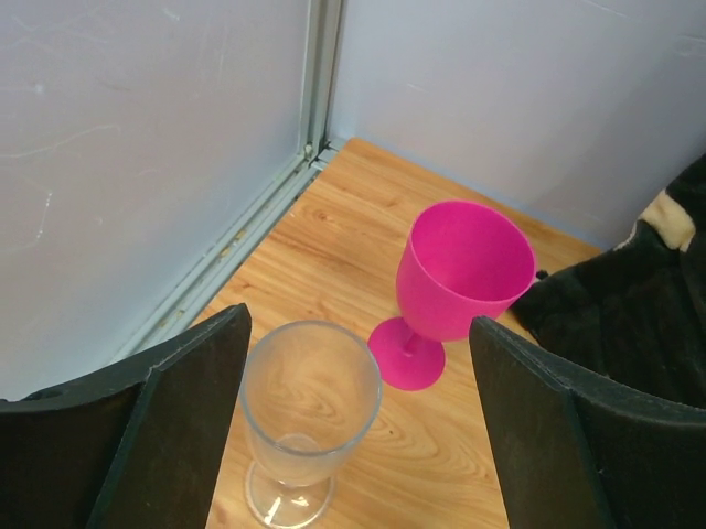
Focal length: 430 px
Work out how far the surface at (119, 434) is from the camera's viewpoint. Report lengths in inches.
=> I'd say 3 inches.
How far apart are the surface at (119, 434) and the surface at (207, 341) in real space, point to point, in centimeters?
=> Roughly 4 centimeters.
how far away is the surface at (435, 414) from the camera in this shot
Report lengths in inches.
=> It's about 15 inches away.
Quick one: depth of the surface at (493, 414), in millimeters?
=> 123 millimeters, roughly.
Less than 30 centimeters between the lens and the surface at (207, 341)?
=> Yes.
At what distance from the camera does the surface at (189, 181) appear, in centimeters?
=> Estimated at 39 centimeters.
